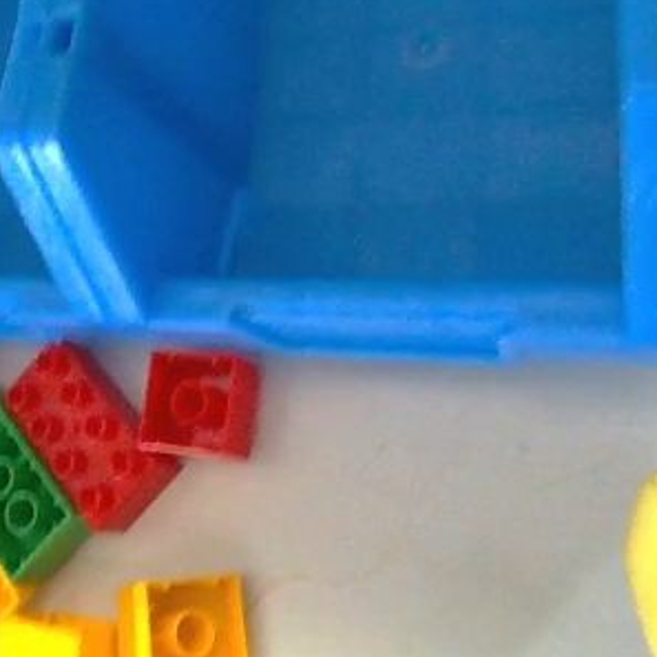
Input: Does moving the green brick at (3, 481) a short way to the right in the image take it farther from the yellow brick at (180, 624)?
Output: no
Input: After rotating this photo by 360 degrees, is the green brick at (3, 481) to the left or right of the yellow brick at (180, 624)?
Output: left
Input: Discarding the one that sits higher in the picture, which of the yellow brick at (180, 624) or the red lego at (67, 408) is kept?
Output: the yellow brick
